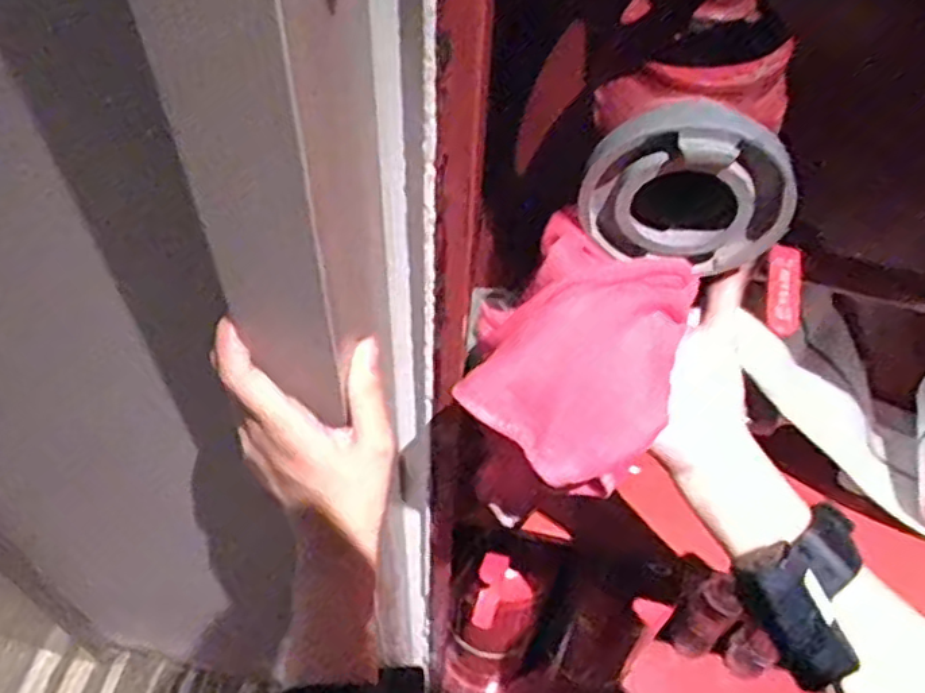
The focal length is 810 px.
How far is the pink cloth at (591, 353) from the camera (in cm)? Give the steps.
Edges: (659, 258), (557, 489)
Actual size ≈ 13.6 cm
Size in pixels = √((659 − 557)² + (489 − 258)²) = 253 px
Depth = focal length × actual size / size in pixels = 810 × 13.6 / 253 = 43.5 cm
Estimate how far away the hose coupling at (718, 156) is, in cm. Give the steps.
Edges: (578, 192), (797, 192)
Actual size ≈ 11.2 cm
Size in pixels = 797 − 578 = 219 px
Depth = focal length × actual size / size in pixels = 810 × 11.2 / 219 = 41.4 cm
